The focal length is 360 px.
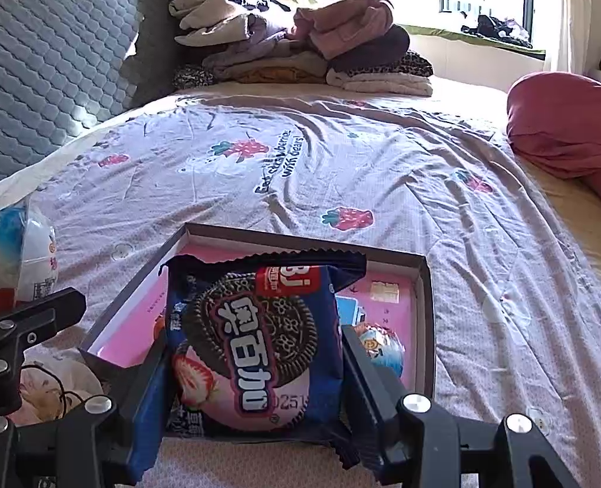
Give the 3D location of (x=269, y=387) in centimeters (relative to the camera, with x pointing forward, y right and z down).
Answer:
(9.1, -0.8, 3.8)

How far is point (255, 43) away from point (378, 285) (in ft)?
3.796

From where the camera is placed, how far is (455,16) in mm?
2397

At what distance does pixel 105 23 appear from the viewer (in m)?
0.903

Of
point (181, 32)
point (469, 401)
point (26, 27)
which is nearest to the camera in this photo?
point (469, 401)

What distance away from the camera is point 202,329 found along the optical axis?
10.0cm

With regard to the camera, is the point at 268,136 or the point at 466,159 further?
the point at 268,136

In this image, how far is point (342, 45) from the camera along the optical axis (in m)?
1.096

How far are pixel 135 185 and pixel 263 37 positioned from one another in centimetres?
93.2

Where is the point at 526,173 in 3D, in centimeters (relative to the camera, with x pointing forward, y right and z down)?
(65.9, 49.1, -14.7)

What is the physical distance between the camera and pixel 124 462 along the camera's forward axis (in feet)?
0.193

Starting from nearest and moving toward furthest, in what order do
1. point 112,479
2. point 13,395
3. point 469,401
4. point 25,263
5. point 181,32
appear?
1. point 112,479
2. point 13,395
3. point 25,263
4. point 469,401
5. point 181,32

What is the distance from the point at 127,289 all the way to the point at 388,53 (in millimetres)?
1152

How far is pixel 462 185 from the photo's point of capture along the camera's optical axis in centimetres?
58.5

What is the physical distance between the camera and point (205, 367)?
93mm

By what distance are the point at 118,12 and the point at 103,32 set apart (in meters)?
0.126

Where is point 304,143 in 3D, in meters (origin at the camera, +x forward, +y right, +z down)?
(0.720, 0.010, -0.205)

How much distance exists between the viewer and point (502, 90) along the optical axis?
2394 millimetres

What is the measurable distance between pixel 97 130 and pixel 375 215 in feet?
2.565

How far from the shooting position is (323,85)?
48.37 inches

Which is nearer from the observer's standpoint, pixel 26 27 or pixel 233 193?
pixel 233 193

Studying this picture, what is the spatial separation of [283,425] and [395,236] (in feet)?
1.394

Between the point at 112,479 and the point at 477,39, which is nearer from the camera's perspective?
the point at 112,479
